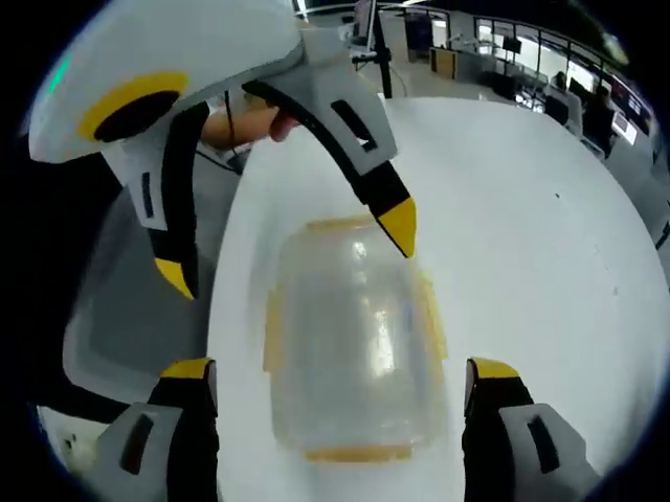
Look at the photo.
The depth of point (321, 149) is 40.0cm.
The depth of point (396, 87) is 235.9cm.
The depth of point (219, 244) is 32.9cm.
The depth of point (432, 191) is 28.7cm.
The depth of point (340, 418) is 16.2cm.
The depth of point (204, 342) is 24.0cm.
As far as I can tell, point (343, 197) is 30.8cm from the camera.
Straight-line distance, point (432, 191) to point (219, 244): 34.2cm.
